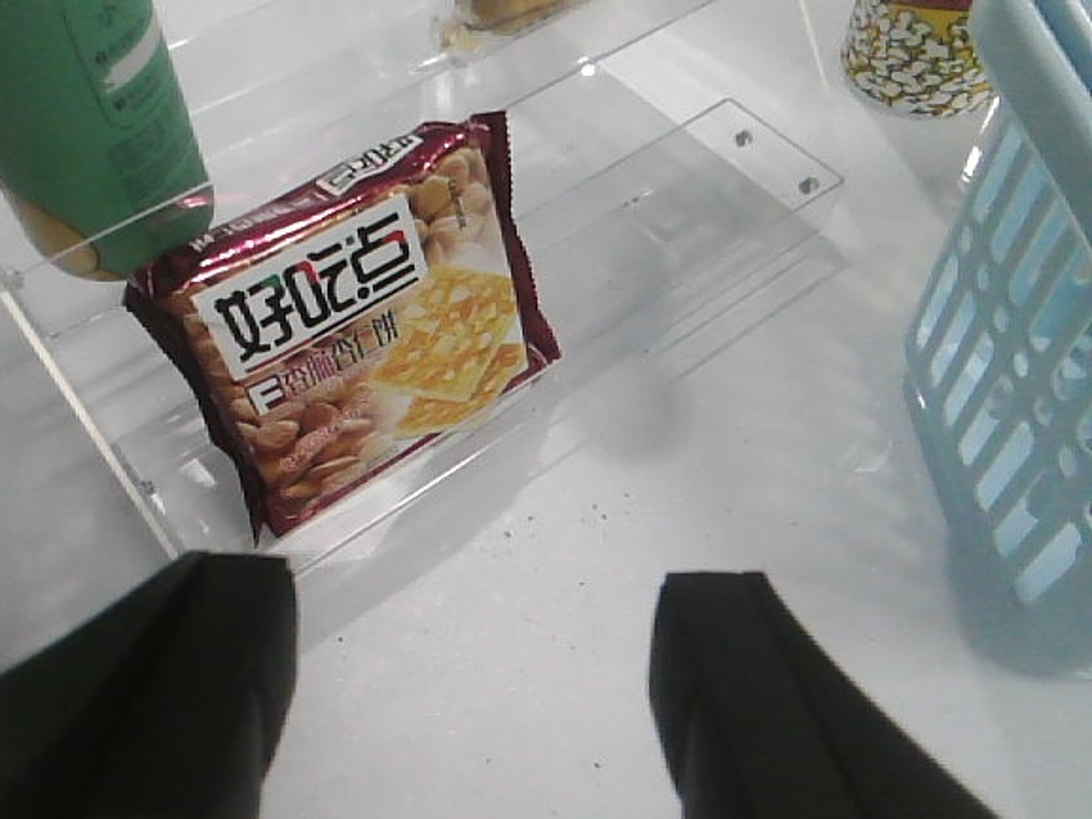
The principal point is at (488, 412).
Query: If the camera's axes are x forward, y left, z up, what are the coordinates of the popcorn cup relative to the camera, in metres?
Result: (0.493, -0.222, 0.187)
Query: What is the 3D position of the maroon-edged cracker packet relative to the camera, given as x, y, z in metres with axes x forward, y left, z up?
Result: (0.325, 0.051, 0.030)
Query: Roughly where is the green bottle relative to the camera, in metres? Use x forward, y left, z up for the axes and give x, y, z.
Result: (0.263, 0.120, 0.092)
